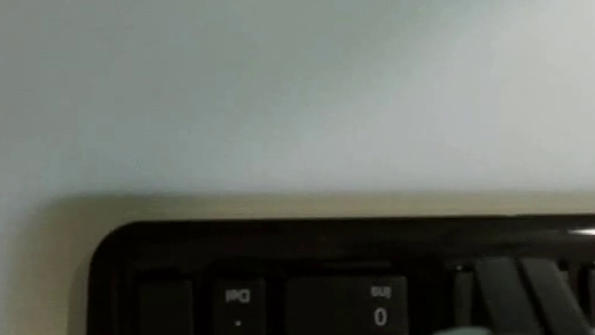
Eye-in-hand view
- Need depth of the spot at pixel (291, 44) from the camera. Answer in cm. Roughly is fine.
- roughly 24 cm
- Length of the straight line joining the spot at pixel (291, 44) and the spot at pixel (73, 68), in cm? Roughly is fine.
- roughly 6 cm
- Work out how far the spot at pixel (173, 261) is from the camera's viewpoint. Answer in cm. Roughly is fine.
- roughly 22 cm
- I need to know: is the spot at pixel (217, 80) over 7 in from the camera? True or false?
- true
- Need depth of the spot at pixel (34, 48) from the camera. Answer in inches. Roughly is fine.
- roughly 9 in
